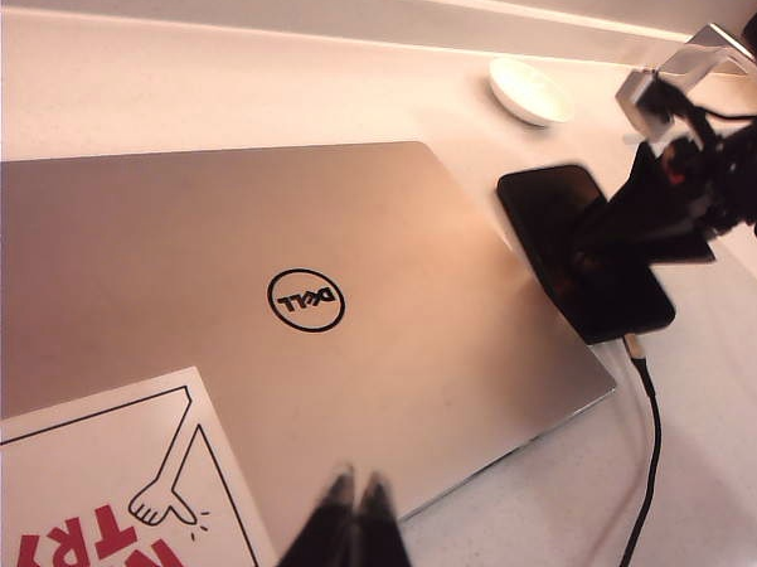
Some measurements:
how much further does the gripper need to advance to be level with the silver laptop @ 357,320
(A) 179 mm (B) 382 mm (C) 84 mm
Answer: (A)
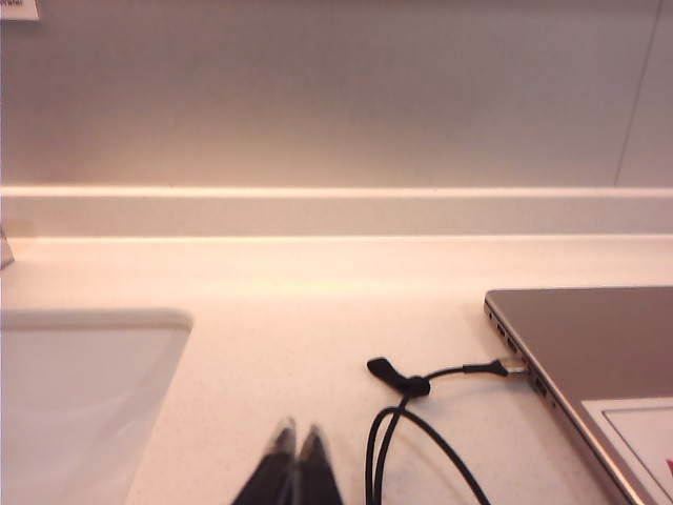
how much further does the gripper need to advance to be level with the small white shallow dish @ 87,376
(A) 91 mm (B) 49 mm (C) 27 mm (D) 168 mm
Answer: (D)
